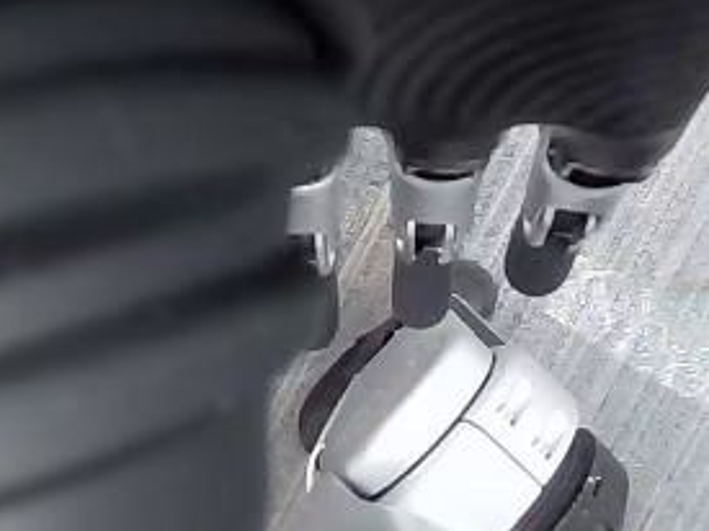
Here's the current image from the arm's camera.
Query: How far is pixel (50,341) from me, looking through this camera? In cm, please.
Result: around 5.7 centimeters
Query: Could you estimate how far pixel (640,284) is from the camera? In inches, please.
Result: around 26.1 inches
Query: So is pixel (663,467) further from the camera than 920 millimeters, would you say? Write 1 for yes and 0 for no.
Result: 0
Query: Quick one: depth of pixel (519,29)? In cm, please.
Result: around 8.8 centimeters
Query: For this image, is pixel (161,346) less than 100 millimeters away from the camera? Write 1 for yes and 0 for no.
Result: 1
